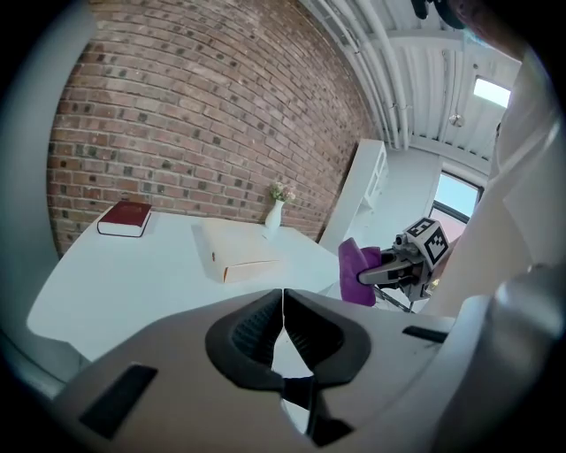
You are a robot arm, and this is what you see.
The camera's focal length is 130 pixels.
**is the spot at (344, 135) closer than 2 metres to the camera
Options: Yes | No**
Yes

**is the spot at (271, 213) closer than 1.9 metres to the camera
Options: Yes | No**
Yes

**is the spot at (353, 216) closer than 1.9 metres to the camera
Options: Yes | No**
Yes

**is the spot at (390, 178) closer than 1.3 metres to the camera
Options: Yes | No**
No

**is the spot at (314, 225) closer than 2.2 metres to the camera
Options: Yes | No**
Yes

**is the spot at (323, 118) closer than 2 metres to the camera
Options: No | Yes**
Yes

